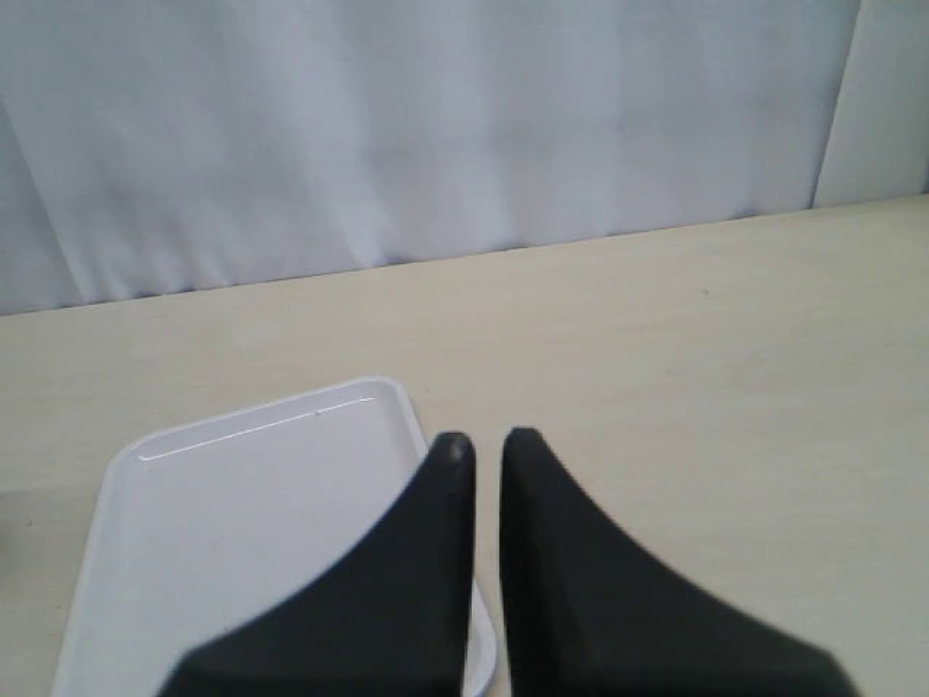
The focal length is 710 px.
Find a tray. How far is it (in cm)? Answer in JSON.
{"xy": [231, 537], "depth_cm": 42.4}
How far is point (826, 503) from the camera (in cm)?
39.6
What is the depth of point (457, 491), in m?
0.093
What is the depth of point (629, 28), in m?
0.616
